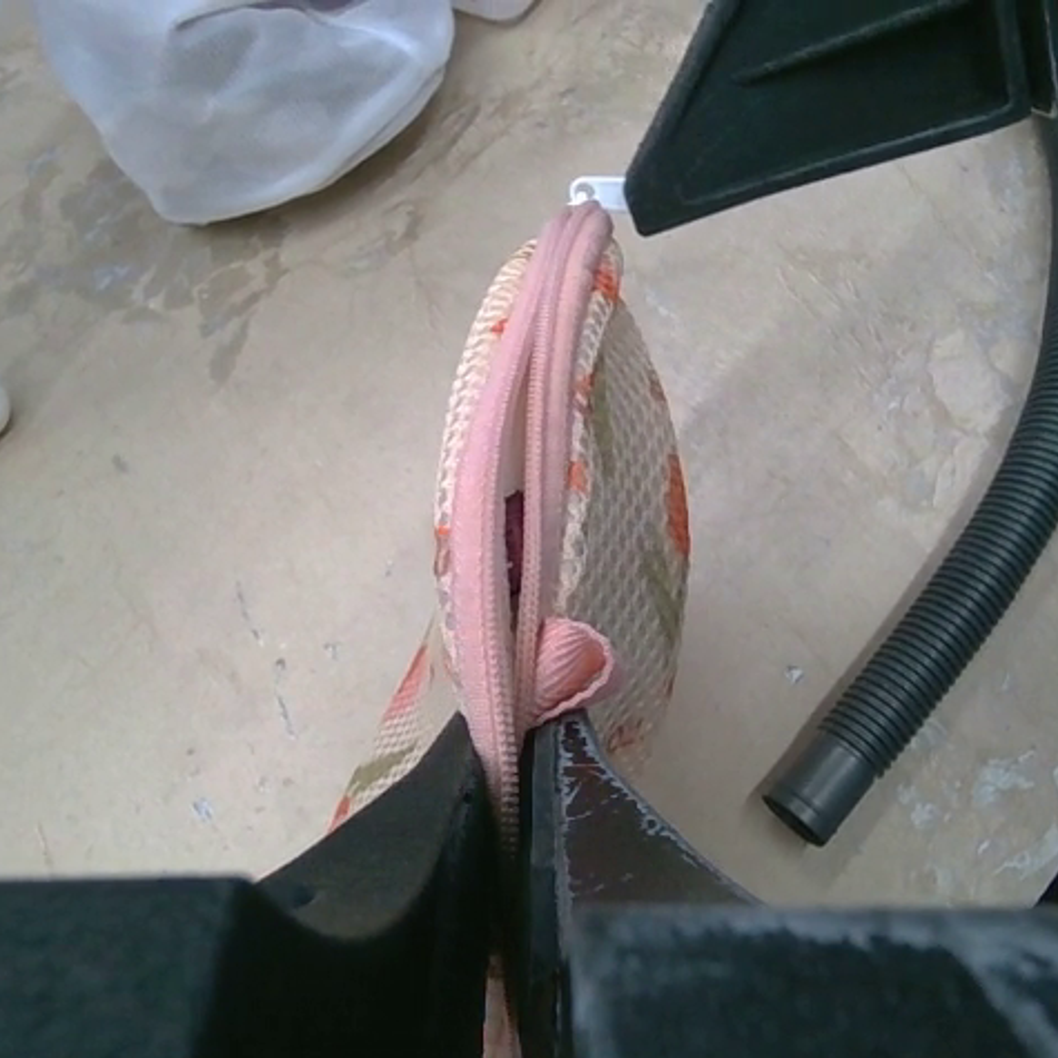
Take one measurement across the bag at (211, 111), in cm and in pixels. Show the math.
Real size ~ 13.1 cm
Endpoints: (85, 111), (417, 111)
Apparent size = 417 - 85 = 332 px
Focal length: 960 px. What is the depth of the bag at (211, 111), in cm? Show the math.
Distance = focal length * real size / apparent size = 960 * 13.1 / 332 = 37.9 cm
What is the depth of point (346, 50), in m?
0.384
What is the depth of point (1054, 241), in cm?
35.1
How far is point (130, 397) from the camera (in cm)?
41.7
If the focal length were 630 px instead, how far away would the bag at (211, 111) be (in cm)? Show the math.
Distance = focal length * real size / apparent size = 630 * 13.1 / 332 = 24.9 cm
